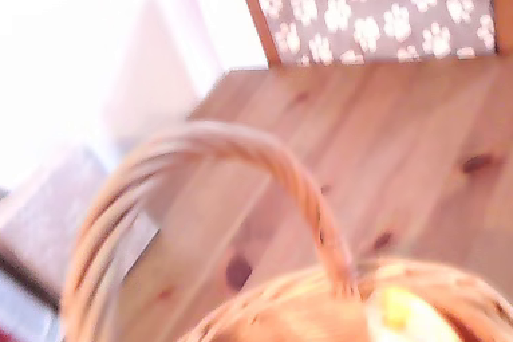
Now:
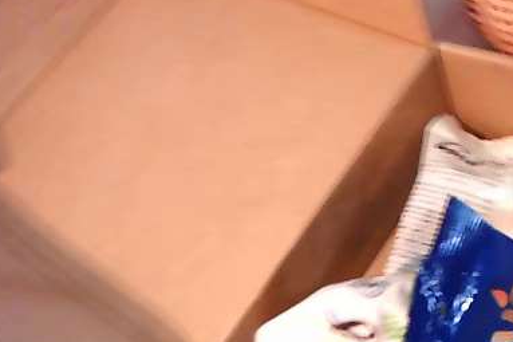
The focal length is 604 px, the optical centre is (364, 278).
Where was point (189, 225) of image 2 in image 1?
out of view
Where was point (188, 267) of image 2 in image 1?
out of view
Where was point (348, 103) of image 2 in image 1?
out of view
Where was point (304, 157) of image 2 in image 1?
out of view
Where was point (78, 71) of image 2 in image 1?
out of view
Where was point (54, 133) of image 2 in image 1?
out of view
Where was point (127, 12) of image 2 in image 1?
out of view
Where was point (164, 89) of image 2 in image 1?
out of view
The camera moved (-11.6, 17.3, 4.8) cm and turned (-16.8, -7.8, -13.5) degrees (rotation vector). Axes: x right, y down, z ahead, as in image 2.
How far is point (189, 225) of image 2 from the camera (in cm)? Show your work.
In image 1: out of view, so can't triangulate
Depth: about 27.8 cm
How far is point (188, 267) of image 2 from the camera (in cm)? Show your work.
In image 1: out of view, so can't triangulate
Depth: about 26.7 cm
